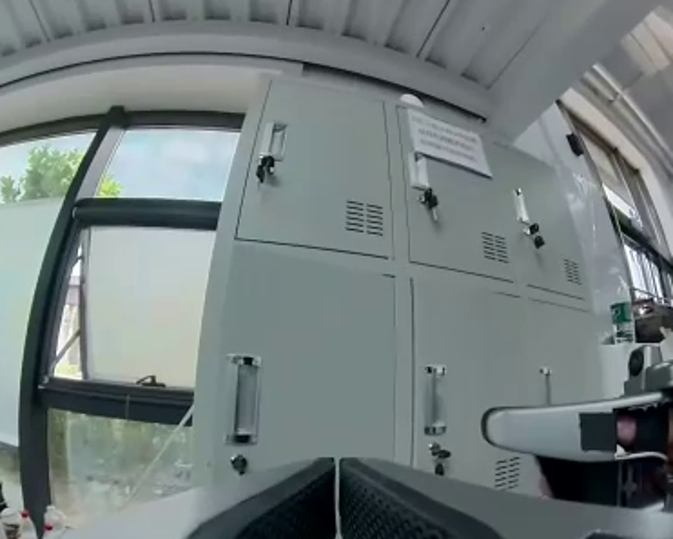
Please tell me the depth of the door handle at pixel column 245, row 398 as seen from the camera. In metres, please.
0.298 metres.
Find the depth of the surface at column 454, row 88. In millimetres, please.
1422 millimetres.
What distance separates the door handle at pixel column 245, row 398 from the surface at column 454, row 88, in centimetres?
182.5 centimetres.
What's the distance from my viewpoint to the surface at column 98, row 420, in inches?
32.2 inches.
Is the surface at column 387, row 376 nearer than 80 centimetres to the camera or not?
Yes.
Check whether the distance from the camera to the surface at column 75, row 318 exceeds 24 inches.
Yes.
